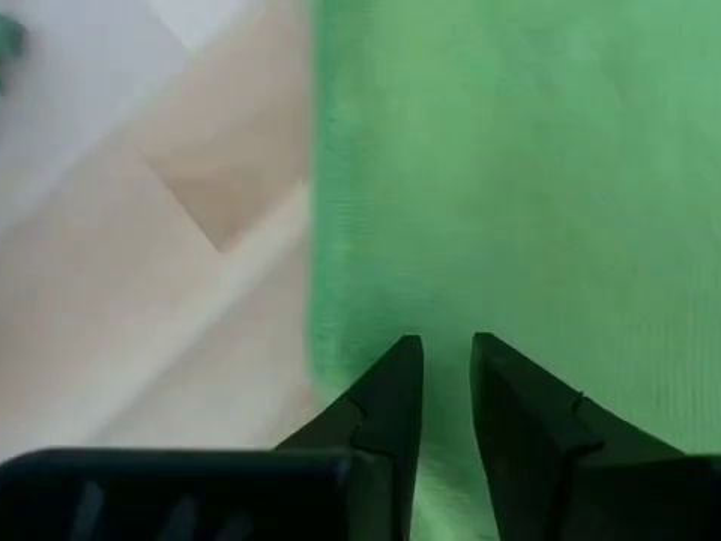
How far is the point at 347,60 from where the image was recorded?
5.15 inches

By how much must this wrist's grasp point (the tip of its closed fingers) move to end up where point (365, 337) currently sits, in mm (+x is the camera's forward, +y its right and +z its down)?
(19, -18, -3)

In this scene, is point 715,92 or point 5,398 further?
point 5,398

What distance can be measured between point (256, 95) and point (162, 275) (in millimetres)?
57

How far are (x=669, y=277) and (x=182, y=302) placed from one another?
0.129m

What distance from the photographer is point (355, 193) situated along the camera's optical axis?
0.129 meters

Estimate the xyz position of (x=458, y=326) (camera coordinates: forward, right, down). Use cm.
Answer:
(12.3, 2.5, 1.4)

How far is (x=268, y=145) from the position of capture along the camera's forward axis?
5.37 inches

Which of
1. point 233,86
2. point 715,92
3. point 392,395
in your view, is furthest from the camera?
point 233,86

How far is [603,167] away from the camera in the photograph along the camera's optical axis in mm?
118

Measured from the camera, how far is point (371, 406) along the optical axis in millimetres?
72

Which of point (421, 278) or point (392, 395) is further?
point (421, 278)

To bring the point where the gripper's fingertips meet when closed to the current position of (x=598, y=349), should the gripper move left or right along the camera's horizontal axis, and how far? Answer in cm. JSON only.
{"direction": "right", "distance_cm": 4.0}

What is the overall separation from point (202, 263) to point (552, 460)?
10.8 cm

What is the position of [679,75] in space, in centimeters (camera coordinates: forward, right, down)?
(11.5, 8.0, -4.9)

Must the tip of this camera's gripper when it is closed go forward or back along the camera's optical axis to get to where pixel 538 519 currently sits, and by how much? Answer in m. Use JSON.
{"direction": "back", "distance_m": 0.043}

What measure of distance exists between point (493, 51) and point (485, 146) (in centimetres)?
2.5

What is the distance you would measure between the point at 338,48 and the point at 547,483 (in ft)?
0.381

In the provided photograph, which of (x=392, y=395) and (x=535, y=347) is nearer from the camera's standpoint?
(x=392, y=395)

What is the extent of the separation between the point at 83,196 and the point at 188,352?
0.055 metres

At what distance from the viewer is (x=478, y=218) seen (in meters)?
0.123

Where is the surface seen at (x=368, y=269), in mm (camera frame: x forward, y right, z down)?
(127, 2, 0)

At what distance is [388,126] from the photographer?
0.128m

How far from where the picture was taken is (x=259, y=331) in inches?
5.33

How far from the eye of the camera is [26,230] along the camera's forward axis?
0.150m

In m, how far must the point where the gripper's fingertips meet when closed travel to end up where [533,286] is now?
0.032

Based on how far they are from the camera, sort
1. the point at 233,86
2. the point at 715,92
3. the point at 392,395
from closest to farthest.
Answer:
the point at 392,395 → the point at 715,92 → the point at 233,86
